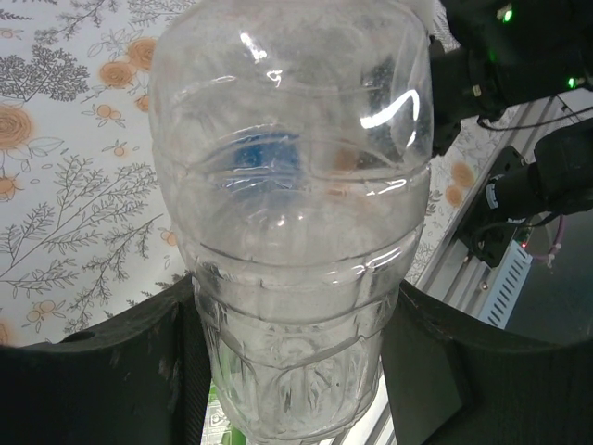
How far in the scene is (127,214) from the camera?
0.31 metres

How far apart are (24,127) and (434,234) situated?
0.43 meters

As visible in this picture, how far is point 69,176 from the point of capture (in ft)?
1.00

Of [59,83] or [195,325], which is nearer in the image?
[195,325]

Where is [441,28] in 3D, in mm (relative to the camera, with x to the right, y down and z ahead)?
(225, -295, 544)

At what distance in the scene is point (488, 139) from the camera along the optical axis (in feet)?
1.77

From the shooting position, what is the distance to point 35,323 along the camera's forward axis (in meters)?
0.27

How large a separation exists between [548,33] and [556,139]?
9.42 inches

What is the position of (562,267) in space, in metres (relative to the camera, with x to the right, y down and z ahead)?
(0.388, 0.063, 0.516)

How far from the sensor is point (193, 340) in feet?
0.36

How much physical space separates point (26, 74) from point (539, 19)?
38.9 cm

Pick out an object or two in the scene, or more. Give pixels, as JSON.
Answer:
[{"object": "clear bottle", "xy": [292, 185]}]

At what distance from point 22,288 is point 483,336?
31.2cm

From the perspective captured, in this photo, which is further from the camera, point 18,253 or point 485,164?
point 485,164

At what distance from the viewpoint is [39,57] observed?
324mm

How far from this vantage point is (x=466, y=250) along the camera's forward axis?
455 mm

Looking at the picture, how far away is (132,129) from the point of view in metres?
0.34

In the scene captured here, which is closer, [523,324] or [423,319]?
[423,319]
